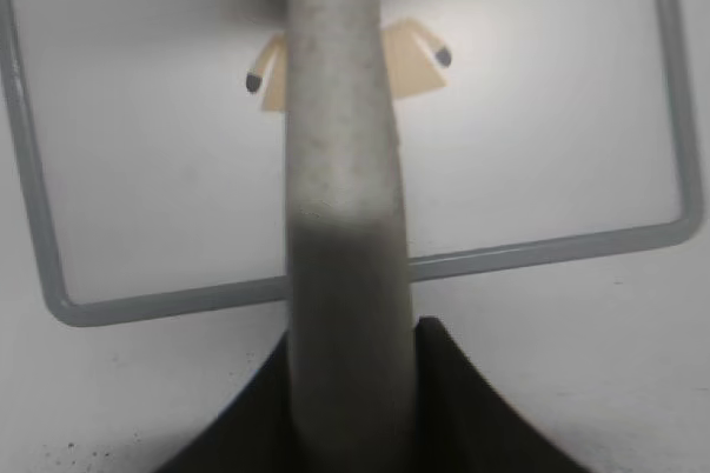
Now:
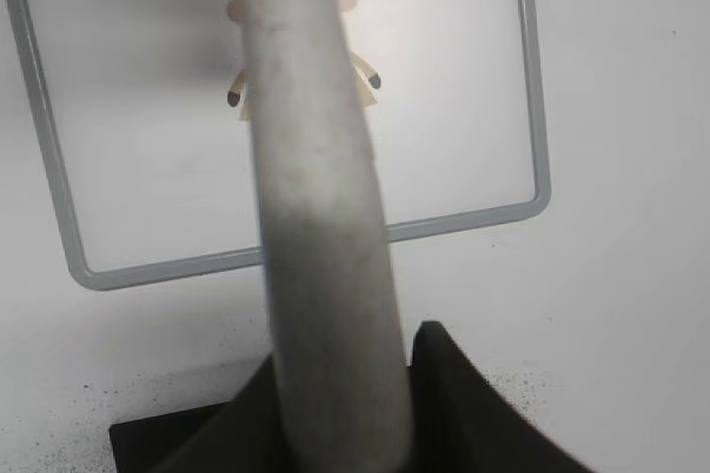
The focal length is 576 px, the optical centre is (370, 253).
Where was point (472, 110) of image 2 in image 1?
[591, 88]
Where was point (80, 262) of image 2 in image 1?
[59, 293]
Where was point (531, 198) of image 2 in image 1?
[674, 218]
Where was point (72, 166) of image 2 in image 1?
[51, 168]
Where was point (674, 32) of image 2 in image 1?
out of view
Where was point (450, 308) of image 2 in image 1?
[549, 369]
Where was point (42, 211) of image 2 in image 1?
[19, 224]
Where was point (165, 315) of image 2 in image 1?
[167, 362]
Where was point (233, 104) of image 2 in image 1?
[253, 89]
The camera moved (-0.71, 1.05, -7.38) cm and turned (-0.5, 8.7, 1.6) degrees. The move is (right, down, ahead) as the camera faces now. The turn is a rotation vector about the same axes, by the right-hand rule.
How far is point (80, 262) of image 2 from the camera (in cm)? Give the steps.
Match in image 1: (59, 293)
Lens distortion: small
With the camera's turn undone = (59, 293) rotated by (0.5, -8.7, -1.6) degrees = (-63, 303)
Shift in x = -63 - 80 = -143 px
Pixels from centre = -63 - 370 = -433 px
Depth = (focal length * move right - pixels from centre * move ahead) / shift = (576 * (-0.71) - (-433) * (-7.38)) / (-143) = (-408.96 - 3195.54) / (-143) = -3604.5 / (-143) = 25.2 cm
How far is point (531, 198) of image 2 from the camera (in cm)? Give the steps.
Match in image 1: (674, 218)
Lens distortion: small
With the camera's turn undone = (674, 218) rotated by (0.5, -8.7, -1.6) degrees = (569, 209)
Shift in x = 569 - 531 = 38 px
Pixels from centre = 569 - 370 = 199 px
Depth = (focal length * move right - pixels from centre * move ahead) / shift = (576 * (-0.71) - 199 * (-7.38)) / 38 = (-408.96 - (-1468.62)) / 38 = 1059.66 / 38 = 27.9 cm
